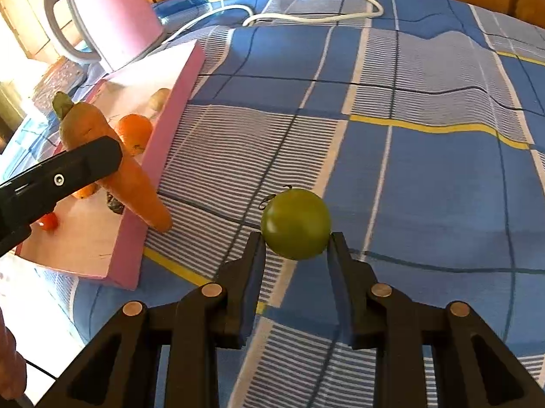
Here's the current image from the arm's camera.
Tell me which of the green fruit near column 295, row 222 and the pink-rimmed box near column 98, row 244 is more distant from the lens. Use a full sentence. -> Of the green fruit near column 295, row 222 and the pink-rimmed box near column 98, row 244, the one with the larger depth is the pink-rimmed box.
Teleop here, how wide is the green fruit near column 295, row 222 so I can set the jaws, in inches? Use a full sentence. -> The breadth of the green fruit near column 295, row 222 is about 1.3 inches.
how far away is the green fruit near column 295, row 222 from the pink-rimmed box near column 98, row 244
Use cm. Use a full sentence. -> The distance separating the pink-rimmed box near column 98, row 244 and the green fruit near column 295, row 222 is roughly 18.5 centimeters.
